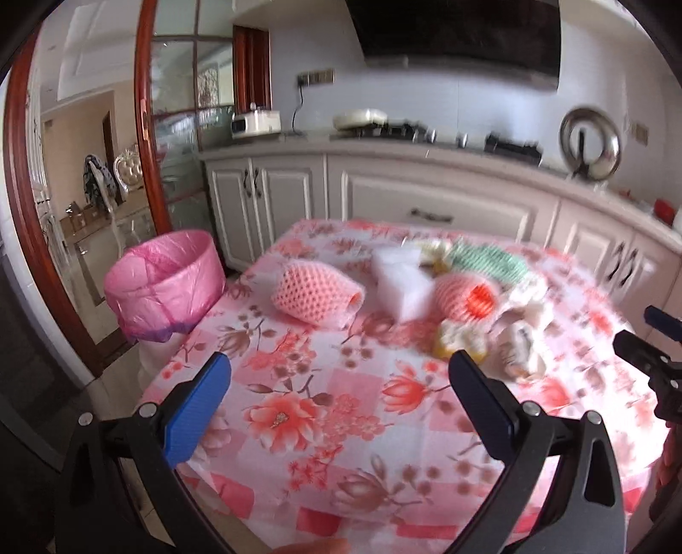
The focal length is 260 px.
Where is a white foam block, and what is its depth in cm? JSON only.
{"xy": [406, 289], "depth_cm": 31.9}
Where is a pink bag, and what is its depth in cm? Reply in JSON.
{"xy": [166, 281], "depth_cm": 32.5}
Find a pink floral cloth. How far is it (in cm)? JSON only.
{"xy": [346, 433], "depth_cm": 22.5}
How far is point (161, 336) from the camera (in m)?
0.35
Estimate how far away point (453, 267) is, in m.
0.35
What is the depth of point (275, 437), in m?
0.22
